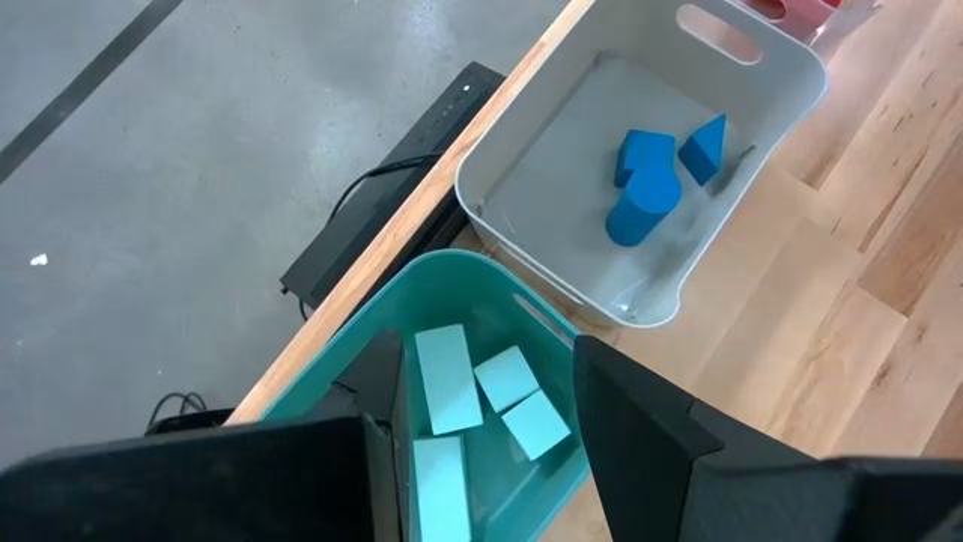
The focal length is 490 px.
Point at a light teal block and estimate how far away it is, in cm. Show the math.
Position in the image: (446, 375)
Edge pixels: (436, 328), (458, 428)
Size in the image = √((458 − 436)² + (428 − 328)²) = 102 px
True size ≈ 5.9 cm
Distance = focal length × true size / size in the image = 490 × 5.9 / 102 = 28.3 cm
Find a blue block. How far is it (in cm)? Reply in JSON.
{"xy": [700, 152], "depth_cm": 31.4}
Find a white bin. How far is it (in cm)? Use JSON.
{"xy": [634, 74], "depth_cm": 35.1}
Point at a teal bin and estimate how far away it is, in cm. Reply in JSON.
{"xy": [453, 288], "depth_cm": 29.1}
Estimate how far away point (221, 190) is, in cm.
125.1
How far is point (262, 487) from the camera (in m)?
0.040
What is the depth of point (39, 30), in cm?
136.7
